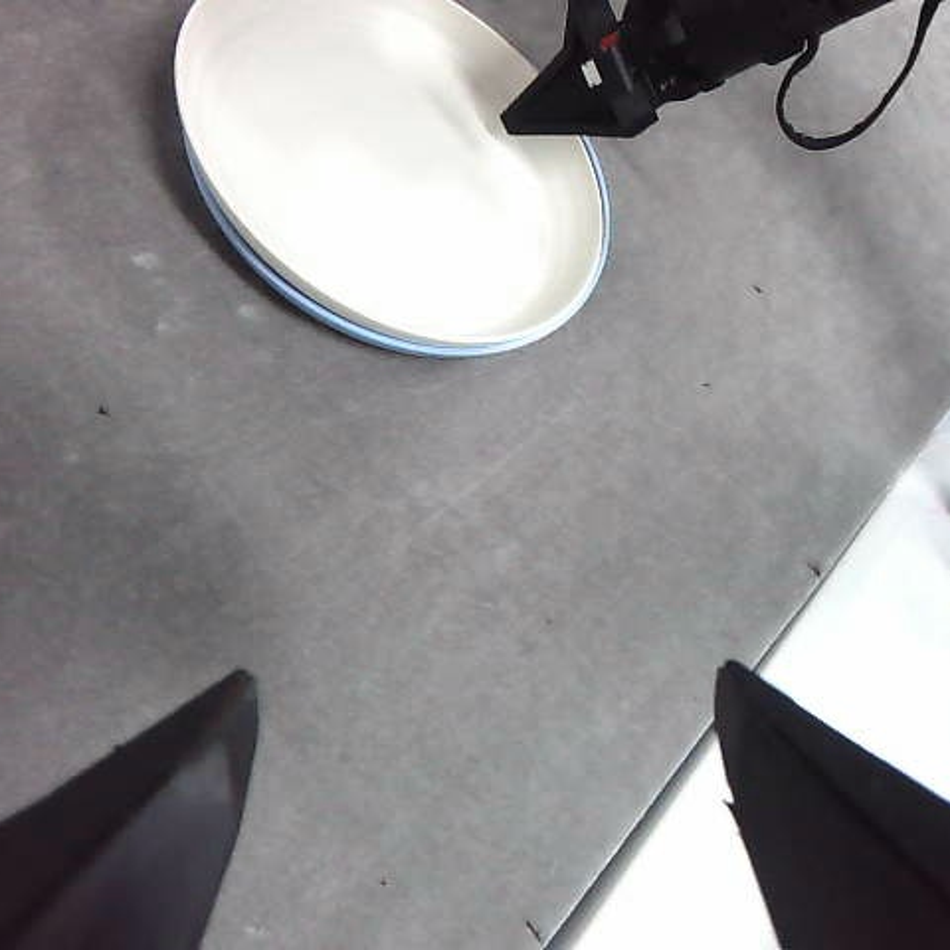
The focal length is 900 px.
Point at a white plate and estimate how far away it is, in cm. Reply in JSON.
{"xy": [375, 159], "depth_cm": 42.7}
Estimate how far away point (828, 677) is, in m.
0.424
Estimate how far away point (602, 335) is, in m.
0.449
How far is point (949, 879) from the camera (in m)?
0.072
